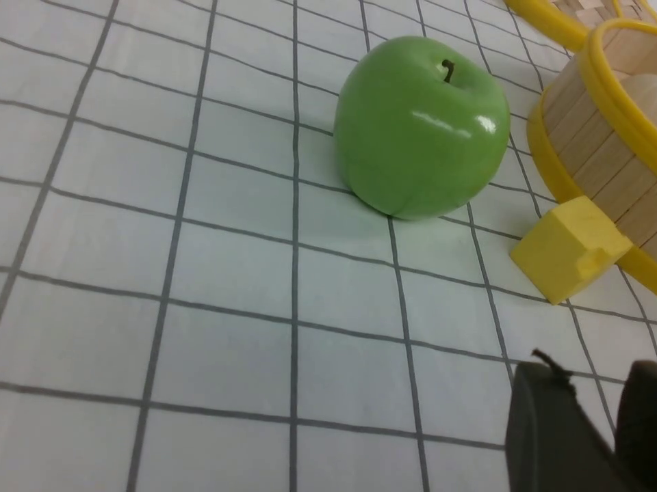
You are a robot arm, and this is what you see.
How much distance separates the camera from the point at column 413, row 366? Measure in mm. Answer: 235
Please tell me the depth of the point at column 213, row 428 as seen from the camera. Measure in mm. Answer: 190
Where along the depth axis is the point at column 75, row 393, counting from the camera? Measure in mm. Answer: 181
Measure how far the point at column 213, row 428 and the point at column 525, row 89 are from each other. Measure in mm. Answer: 337
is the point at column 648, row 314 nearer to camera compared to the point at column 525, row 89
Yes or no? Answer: yes
